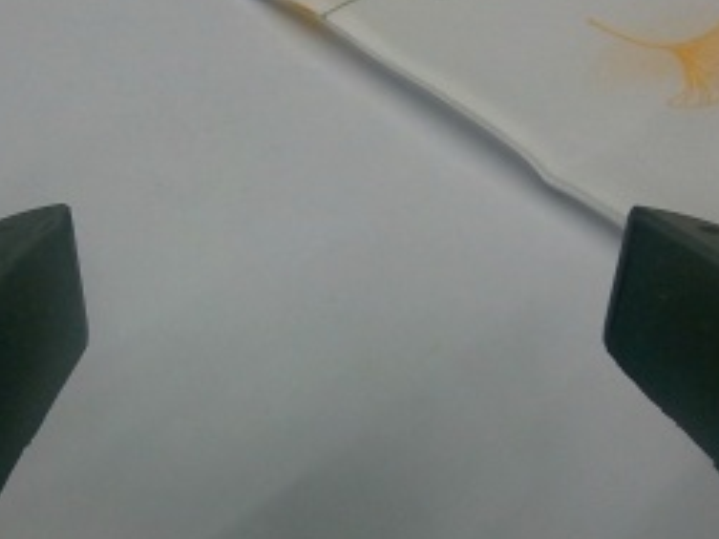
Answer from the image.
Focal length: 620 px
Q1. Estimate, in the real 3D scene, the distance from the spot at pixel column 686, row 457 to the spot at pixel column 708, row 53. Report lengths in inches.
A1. Roughly 6.4 inches

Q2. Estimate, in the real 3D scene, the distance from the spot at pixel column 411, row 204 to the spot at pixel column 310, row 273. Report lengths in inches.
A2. Roughly 1.6 inches

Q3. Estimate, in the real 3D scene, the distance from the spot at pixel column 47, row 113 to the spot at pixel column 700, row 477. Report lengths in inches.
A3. Roughly 8.9 inches

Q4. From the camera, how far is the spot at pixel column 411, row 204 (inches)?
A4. Roughly 7.4 inches

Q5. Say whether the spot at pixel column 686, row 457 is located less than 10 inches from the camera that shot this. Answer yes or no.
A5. Yes

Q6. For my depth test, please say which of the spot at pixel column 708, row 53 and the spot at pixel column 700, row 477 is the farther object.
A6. The spot at pixel column 708, row 53

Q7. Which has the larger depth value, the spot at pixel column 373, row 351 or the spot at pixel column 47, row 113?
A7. The spot at pixel column 47, row 113

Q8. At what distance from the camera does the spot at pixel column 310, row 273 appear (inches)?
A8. Roughly 6.7 inches

